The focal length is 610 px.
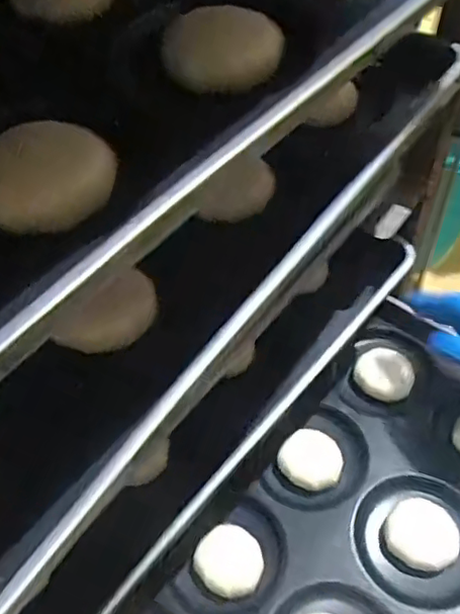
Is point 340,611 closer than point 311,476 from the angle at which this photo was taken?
Yes

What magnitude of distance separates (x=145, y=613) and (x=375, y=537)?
198 millimetres

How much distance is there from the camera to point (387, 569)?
0.51 m

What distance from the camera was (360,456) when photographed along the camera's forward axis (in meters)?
0.56

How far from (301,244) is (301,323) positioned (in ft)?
0.84

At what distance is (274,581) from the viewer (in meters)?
0.50

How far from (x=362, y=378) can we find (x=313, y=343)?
0.07 meters

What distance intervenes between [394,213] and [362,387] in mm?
185

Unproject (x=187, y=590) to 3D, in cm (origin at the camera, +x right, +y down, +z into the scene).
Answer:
(-3.5, 23.2, 50.9)

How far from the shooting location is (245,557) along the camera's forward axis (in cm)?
51.0

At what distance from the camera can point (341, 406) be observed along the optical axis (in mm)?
601

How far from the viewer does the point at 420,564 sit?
508mm

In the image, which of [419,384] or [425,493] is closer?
[425,493]

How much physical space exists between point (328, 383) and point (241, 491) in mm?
140

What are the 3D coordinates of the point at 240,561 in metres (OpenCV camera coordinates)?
(0.008, 0.208, 0.507)

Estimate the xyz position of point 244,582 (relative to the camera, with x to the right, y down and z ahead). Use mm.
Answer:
(11, 220, 498)

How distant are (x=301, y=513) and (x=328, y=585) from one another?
5.9 centimetres

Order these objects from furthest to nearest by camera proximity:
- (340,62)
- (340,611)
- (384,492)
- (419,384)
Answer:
(419,384)
(384,492)
(340,611)
(340,62)

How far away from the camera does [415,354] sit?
2.055ft

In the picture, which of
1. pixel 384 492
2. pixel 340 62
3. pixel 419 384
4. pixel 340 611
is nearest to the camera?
pixel 340 62

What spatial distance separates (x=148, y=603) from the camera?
1.641 feet

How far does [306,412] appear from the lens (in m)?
0.61
